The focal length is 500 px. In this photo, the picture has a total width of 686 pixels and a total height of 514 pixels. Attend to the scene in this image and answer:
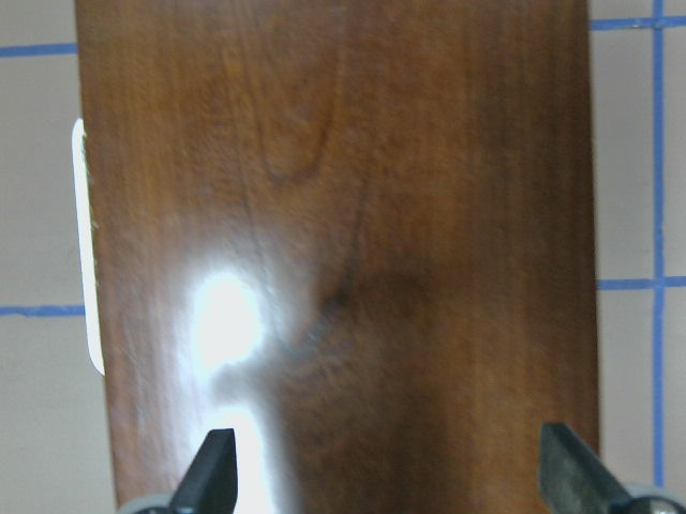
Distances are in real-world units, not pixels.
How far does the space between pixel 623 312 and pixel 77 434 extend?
538mm

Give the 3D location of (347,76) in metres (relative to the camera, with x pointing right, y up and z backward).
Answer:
(0.001, 0.092, -0.250)

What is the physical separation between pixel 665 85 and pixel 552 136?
0.297 metres

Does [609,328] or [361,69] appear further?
[609,328]

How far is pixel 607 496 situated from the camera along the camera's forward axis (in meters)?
0.110

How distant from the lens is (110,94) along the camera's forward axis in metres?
0.250

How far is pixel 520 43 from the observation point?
9.78 inches

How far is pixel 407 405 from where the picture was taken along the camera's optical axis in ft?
0.856

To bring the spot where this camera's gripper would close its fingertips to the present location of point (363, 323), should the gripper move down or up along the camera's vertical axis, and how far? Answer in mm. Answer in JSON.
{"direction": "up", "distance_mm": 24}

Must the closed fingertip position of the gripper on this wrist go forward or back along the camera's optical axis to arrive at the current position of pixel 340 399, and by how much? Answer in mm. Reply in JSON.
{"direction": "forward", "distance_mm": 100}

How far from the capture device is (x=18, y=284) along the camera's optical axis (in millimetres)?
472

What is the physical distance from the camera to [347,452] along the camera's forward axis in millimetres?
263

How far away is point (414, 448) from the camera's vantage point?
0.262m

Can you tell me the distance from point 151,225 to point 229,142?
2.29 inches

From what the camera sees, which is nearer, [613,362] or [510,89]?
[510,89]

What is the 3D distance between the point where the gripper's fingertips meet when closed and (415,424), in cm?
10.8

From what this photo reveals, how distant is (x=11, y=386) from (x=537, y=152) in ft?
1.672

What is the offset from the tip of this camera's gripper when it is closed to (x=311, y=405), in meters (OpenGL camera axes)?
(-0.031, -0.019, -0.101)

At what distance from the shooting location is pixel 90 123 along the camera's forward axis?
0.250 metres

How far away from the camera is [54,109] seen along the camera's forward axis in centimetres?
46.1

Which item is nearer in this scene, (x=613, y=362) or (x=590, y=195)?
(x=590, y=195)

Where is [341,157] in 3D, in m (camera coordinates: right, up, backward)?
(-0.002, 0.051, -0.252)

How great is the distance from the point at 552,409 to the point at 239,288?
175mm

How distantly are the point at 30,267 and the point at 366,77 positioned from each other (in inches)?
15.47

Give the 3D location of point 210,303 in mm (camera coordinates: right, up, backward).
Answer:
(-70, -23, -257)
